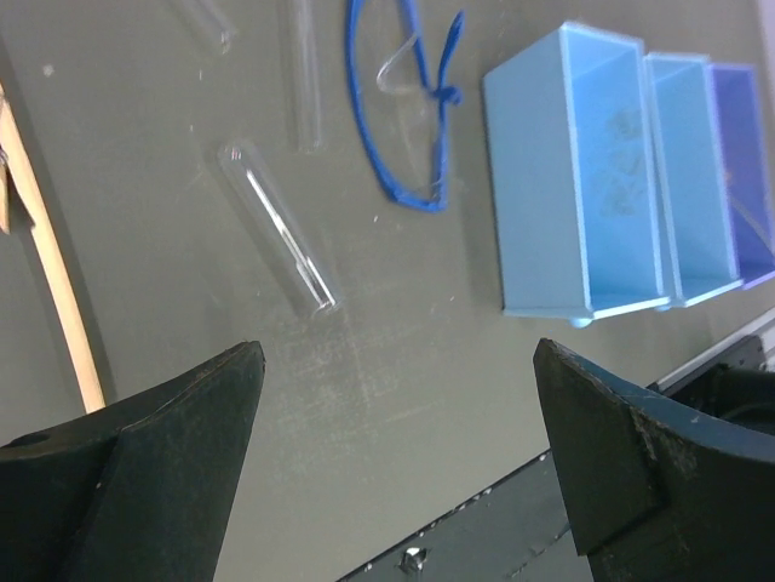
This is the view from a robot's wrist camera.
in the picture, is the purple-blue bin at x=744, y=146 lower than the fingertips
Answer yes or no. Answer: no
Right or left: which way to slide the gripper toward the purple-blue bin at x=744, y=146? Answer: right
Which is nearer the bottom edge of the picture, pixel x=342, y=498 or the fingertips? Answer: pixel x=342, y=498
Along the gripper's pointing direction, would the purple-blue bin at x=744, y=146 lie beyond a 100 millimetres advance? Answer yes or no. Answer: yes
